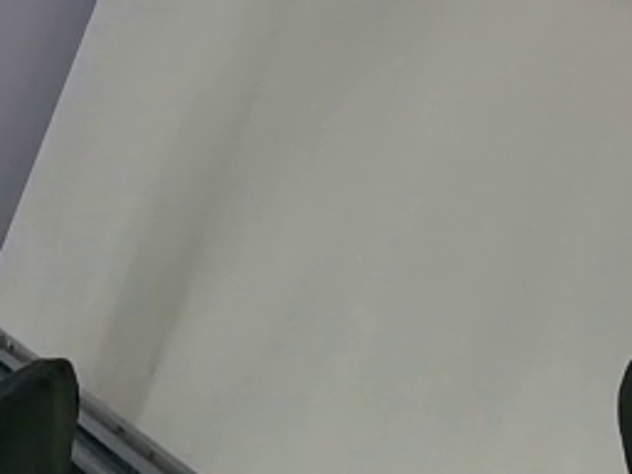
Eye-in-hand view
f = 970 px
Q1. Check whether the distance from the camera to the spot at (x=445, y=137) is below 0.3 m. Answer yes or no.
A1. No.

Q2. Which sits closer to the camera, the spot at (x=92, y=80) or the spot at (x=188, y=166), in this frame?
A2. The spot at (x=188, y=166).

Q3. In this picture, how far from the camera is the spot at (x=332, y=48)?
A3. 0.618 m.

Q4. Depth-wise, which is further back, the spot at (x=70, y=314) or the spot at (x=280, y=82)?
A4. The spot at (x=70, y=314).

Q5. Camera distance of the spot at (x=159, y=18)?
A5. 0.784 m.

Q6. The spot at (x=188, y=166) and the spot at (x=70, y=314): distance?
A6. 0.160 m.

